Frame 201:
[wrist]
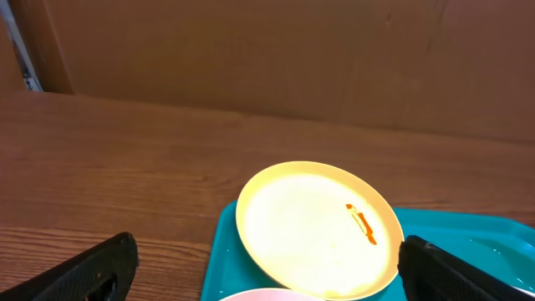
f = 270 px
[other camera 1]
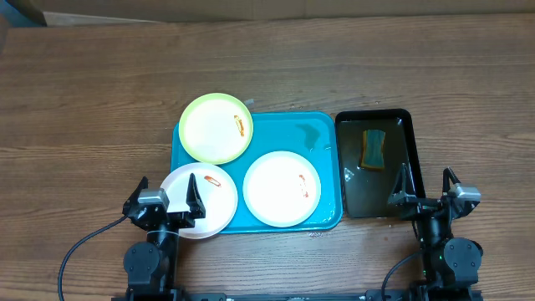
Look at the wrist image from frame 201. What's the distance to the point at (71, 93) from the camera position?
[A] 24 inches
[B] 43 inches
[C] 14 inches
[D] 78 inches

A

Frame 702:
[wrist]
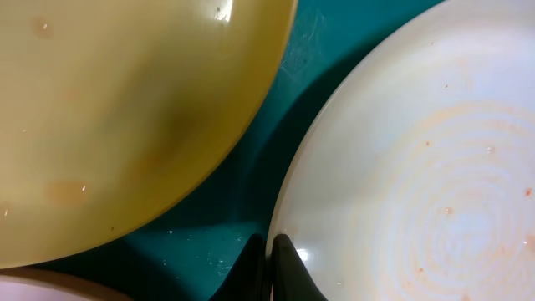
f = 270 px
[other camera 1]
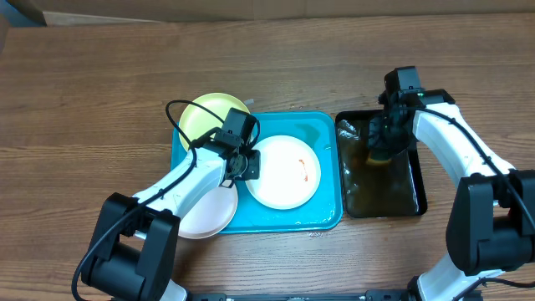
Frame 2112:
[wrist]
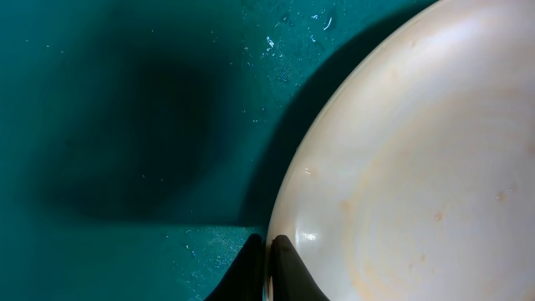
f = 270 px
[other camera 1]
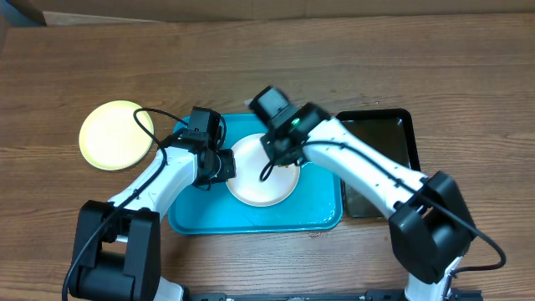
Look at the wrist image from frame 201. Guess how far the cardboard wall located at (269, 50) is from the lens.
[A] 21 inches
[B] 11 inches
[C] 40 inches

A

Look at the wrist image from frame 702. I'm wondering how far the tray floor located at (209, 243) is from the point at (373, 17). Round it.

4 inches.

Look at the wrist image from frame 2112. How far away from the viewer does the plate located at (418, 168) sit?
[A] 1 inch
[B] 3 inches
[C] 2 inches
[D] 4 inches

D

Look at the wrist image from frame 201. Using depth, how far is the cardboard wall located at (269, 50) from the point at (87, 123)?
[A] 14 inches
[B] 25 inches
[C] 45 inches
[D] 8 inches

A

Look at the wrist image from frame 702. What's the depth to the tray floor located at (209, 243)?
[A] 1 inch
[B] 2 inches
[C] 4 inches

C

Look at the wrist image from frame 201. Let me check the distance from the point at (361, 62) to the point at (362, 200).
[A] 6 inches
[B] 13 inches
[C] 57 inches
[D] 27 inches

B

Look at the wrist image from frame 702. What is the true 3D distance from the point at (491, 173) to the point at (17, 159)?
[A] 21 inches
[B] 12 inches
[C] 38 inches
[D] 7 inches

D

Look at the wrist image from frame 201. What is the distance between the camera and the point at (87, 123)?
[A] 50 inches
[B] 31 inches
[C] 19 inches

C

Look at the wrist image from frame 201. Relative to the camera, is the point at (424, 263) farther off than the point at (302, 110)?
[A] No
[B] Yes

A

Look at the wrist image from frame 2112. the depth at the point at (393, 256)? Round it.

5 inches.

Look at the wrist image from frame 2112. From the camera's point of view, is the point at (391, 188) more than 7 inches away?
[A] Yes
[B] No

B

